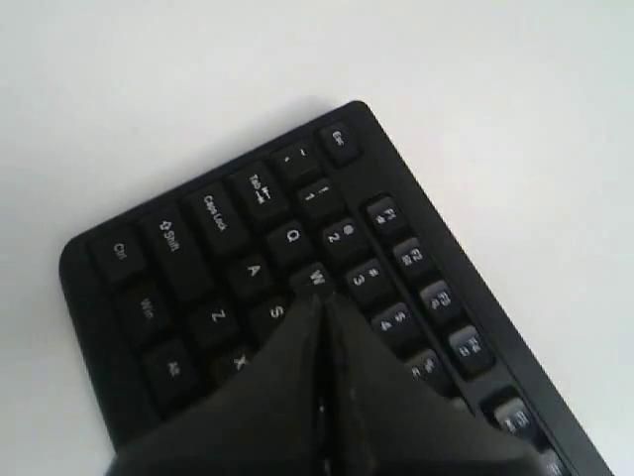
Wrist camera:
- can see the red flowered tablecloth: No
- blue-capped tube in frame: No
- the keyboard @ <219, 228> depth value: 19 centimeters
